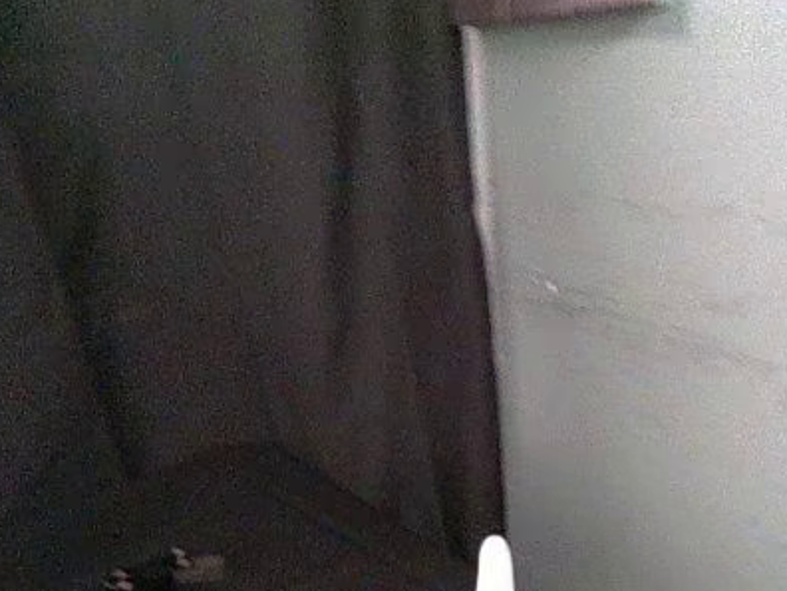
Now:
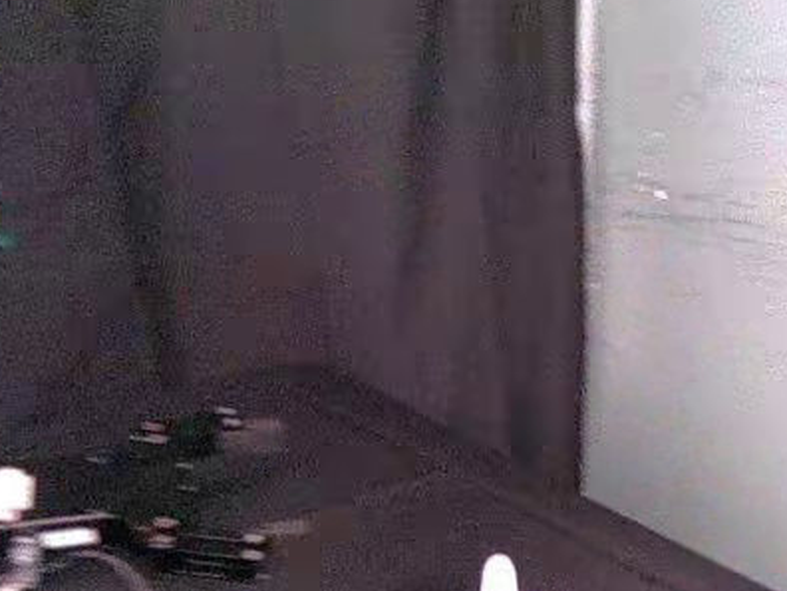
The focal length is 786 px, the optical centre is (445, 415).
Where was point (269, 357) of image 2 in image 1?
[216, 439]
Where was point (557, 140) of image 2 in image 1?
[460, 239]
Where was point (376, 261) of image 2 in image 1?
[307, 350]
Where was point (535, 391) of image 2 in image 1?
[456, 452]
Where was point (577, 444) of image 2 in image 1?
[497, 495]
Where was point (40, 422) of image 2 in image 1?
[14, 519]
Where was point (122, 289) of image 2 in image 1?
[80, 397]
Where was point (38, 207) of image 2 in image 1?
[2, 337]
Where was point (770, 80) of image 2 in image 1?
[630, 202]
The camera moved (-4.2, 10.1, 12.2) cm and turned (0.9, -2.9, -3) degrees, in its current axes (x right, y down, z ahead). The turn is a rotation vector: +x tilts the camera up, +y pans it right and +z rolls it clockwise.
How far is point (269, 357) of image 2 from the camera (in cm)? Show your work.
In image 1: (216, 439)
Lens distortion: small
Corrected for the turn = (216, 439) rotated by (-0.9, 2.9, 3) degrees = (257, 440)
Shift in y = 440 − 357 = 83 px
Pixels from centre = 440 − 415 = 25 px
Depth = (focal length × move down − pixels from centre × move ahead) ÷ shift = (786 × 10.1 − 25 × 12.2) ÷ 83 = (7938.6 − 305) ÷ 83 = 7633.6 ÷ 83 = 92.0 cm
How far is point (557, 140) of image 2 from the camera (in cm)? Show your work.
In image 1: (460, 239)
Lens distortion: small
Corrected for the turn = (460, 239) rotated by (-0.9, 2.9, 3) degrees = (509, 254)
Shift in y = 254 − 140 = 114 px
Pixels from centre = 254 − 415 = -161 px
Depth = (focal length × move down − pixels from centre × move ahead) ÷ shift = (786 × 10.1 − (-161) × 12.2) ÷ 114 = (7938.6 − (-1964.2)) ÷ 114 = 9902.8 ÷ 114 = 86.9 cm
